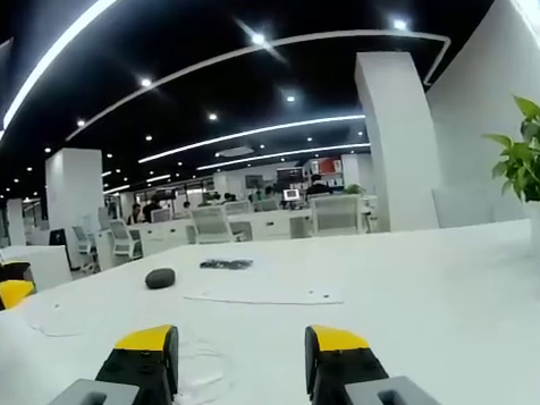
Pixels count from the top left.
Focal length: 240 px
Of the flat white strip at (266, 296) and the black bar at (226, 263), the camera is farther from the black bar.
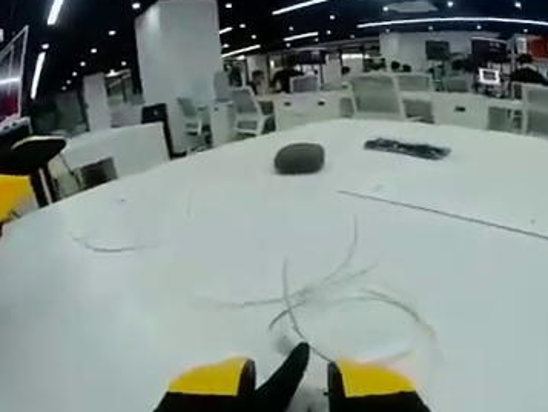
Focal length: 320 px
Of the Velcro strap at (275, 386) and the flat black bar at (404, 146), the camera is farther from the flat black bar.
